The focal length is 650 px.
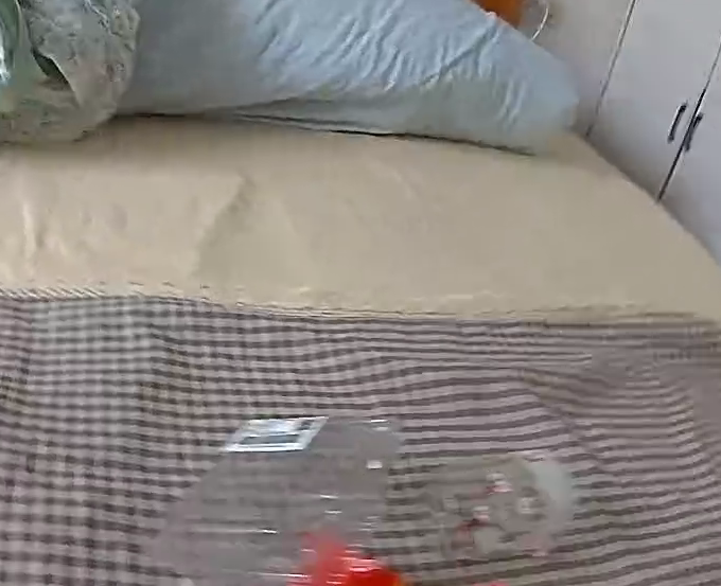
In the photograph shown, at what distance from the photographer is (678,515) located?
0.499 m

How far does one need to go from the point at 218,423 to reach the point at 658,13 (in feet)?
6.389

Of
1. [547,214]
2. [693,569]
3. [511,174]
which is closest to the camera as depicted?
[693,569]

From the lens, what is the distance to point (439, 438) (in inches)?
19.74

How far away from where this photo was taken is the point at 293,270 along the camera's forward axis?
2.184 ft

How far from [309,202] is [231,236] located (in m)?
0.148

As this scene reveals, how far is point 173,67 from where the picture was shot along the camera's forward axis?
92.8cm

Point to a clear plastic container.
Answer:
(280, 489)

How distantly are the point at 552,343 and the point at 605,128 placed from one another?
5.312ft

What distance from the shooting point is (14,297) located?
0.521 metres

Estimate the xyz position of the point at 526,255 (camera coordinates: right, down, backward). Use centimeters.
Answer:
(21.7, -5.5, -84.3)

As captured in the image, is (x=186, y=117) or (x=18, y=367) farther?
(x=186, y=117)

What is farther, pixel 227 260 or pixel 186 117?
pixel 186 117

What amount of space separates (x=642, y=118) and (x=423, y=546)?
182.9cm

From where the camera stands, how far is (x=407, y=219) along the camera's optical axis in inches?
33.05

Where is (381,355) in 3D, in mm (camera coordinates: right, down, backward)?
(18, 54, -568)

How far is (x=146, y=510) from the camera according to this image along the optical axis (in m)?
0.373

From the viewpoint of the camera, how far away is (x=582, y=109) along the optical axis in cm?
204.1
